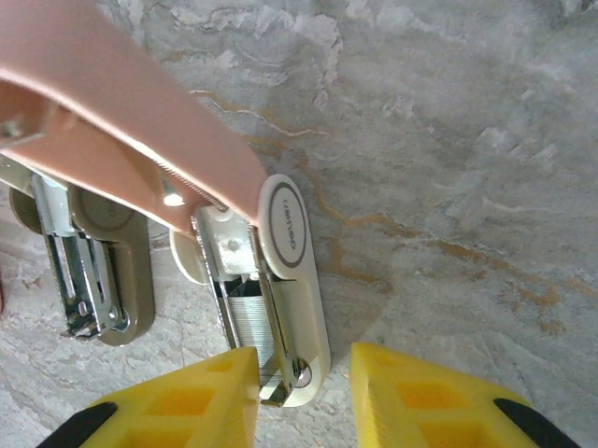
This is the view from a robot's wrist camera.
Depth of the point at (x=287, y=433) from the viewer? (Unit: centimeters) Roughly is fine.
About 12 cm.
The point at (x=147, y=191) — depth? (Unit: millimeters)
About 77 mm.
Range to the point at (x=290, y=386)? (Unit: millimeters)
About 94 mm.
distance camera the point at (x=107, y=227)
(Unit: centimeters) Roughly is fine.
About 11 cm.
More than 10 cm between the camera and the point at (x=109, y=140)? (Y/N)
N.
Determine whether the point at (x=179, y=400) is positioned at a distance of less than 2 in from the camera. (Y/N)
N.
